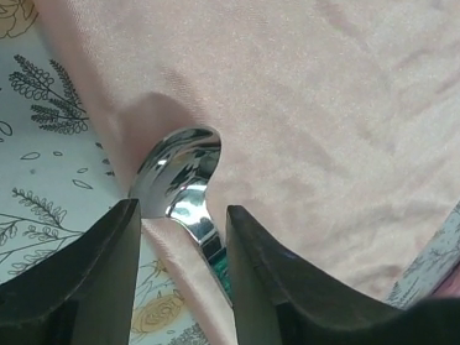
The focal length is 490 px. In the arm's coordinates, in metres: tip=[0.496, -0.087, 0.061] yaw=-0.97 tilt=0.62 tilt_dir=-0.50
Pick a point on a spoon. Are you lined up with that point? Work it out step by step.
Spoon: at (172, 178)
Going straight down, the gripper lands at: (125, 153)
Gap right in the picture ≈ 0.011 m
Gap up in the picture ≈ -0.007 m
Picture right, in the arm's axes = (cos(yaw), sin(yaw)) = (cos(-0.97), sin(-0.97)) = (0.565, -0.825)
Picture up, in the arm's axes = (-sin(yaw), cos(yaw)) = (0.825, 0.565)
Move = gap right * picture right + gap up * picture up = 0.011 * (0.565, -0.825) + (-0.007) * (0.825, 0.565) = (0.000, -0.013) m
New position = tip + move = (0.496, -0.087) + (0.000, -0.013) = (0.496, -0.100) m
Distance to move = sqrt(0.000^2 + (-0.013)^2) = 0.013 m
Lined up (within 0.02 m)? 0.013 < 0.02, so yes
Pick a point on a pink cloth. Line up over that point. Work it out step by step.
Pink cloth: at (364, 15)
Going straight down, the gripper lands at: (125, 153)
Gap right in the picture ≈ 0.109 m
Gap up in the picture ≈ 0.033 m
Picture right, in the arm's axes = (cos(yaw), sin(yaw)) = (cos(-0.97), sin(-0.97)) = (0.565, -0.825)
Picture up, in the arm's axes = (-sin(yaw), cos(yaw)) = (0.825, 0.565)
Move = gap right * picture right + gap up * picture up = 0.109 * (0.565, -0.825) + 0.033 * (0.825, 0.565) = (0.089, -0.071) m
New position = tip + move = (0.496, -0.087) + (0.089, -0.071) = (0.585, -0.158) m
Distance to move = sqrt(0.089^2 + (-0.071)^2) = 0.114 m
Lined up before moving (within 0.02 m)? 0.114 >= 0.02, so no
